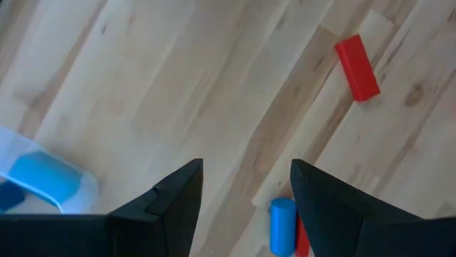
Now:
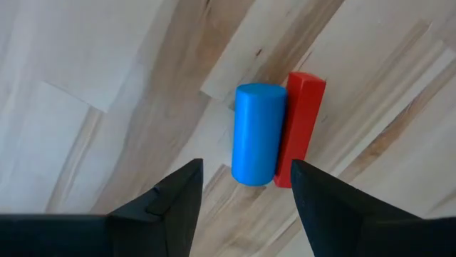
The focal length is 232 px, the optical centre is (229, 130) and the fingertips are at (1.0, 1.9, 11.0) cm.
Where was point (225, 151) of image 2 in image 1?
[265, 237]
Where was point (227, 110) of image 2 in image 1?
[265, 213]
